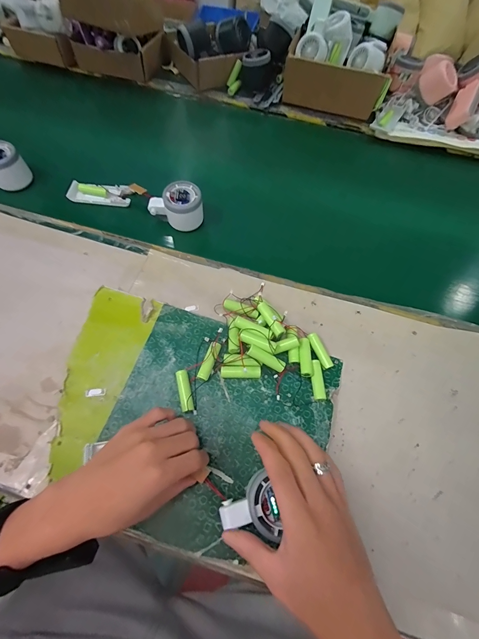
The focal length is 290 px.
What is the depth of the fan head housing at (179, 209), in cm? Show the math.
Opposite edges: (147, 206), (203, 206)
Actual size ≈ 8.9 cm
Size in the image = 203 - 147 = 56 px
Distance = focal length · actual size / size in the image = 290 · 8.9 / 56 = 46.1 cm
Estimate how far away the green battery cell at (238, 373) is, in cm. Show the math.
Opposite edges: (220, 372), (261, 372)
Actual size ≈ 5.1 cm
Size in the image = 261 - 220 = 41 px
Distance = focal length · actual size / size in the image = 290 · 5.1 / 41 = 36.1 cm
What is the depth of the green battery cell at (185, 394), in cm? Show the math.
Opposite edges: (181, 369), (188, 412)
Actual size ≈ 5.1 cm
Size in the image = √((188 - 181)² + (412 - 369)²) = 44 px
Distance = focal length · actual size / size in the image = 290 · 5.1 / 44 = 33.6 cm
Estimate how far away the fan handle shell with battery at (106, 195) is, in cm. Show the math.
Opposite edges: (68, 189), (147, 194)
Actual size ≈ 13.6 cm
Size in the image = √((147 - 68)² + (194 - 189)²) = 79 px
Distance = focal length · actual size / size in the image = 290 · 13.6 / 79 = 49.9 cm
